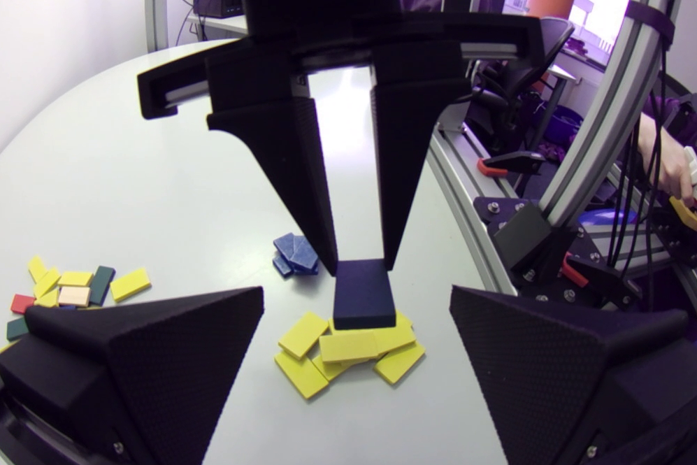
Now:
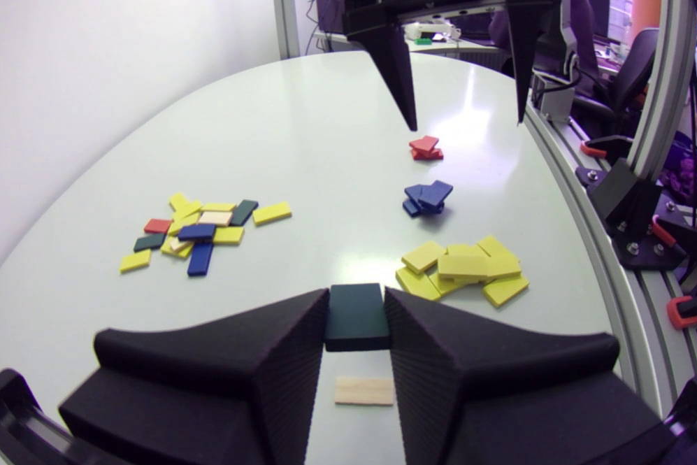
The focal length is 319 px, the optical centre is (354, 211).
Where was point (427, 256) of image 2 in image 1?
[307, 335]
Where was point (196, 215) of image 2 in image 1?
[55, 291]
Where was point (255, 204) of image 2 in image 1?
[112, 272]
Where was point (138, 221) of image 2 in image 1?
[2, 300]
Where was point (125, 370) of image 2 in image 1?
on the gripper
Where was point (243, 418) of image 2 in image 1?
on the gripper
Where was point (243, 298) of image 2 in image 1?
hidden
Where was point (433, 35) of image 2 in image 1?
hidden
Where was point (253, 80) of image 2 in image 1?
[115, 82]
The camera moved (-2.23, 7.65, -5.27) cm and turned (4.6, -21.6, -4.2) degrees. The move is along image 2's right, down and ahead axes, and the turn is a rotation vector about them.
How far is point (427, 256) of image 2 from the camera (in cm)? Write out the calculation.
Match in image 1: (307, 335)
Lens distortion: too large to triangulate
Depth ~ 27.6 cm
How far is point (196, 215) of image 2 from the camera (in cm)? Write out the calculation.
Match in image 1: (55, 291)
Lens distortion: too large to triangulate
Depth ~ 34.2 cm
